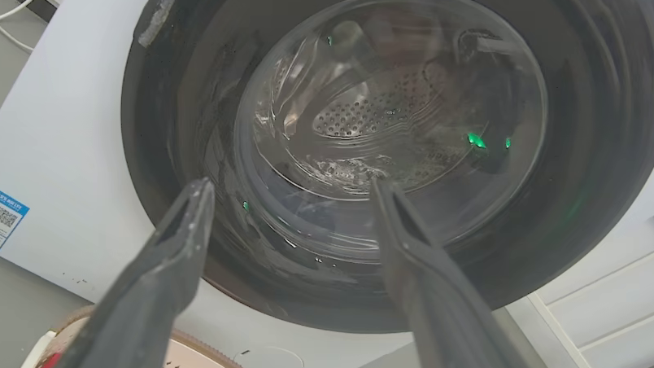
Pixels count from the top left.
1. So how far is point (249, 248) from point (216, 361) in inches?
7.2 inches.
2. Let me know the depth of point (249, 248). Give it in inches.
18.3 inches.
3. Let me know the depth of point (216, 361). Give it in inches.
21.0 inches.
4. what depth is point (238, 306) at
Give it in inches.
22.6 inches.
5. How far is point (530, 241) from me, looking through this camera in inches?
18.1 inches.
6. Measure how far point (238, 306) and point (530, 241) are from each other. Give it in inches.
15.2 inches.
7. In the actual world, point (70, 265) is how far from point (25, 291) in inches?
3.5 inches.
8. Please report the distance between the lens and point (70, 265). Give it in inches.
20.5 inches.
